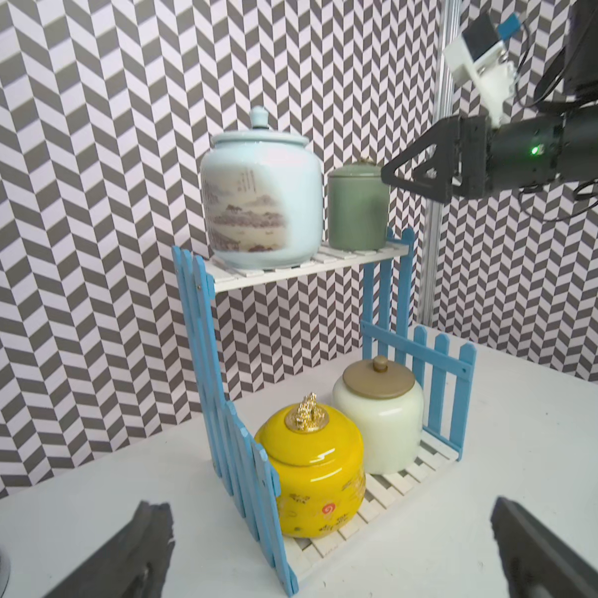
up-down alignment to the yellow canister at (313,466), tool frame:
down 19.4 centimeters
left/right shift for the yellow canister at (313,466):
left 0.2 centimeters
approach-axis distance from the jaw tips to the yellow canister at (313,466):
18.4 centimeters
